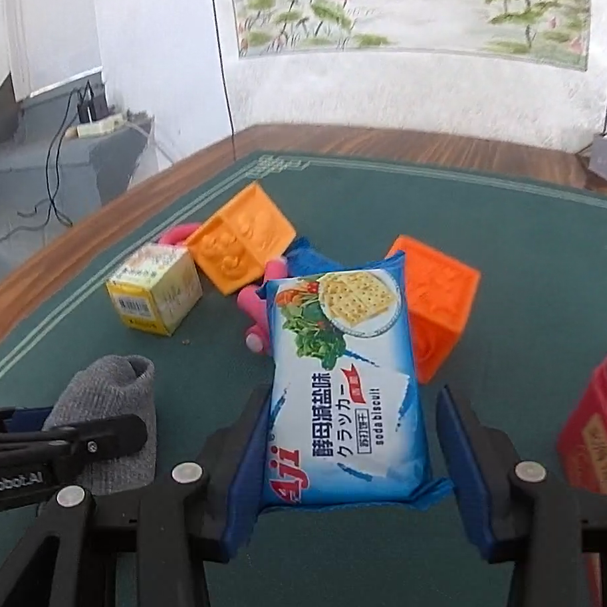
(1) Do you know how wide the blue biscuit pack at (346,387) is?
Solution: 1.5 inches
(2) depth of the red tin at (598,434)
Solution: 5.8 inches
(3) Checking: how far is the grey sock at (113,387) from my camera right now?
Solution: 6.9 inches
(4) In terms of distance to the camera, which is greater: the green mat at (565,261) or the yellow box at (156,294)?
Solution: the green mat
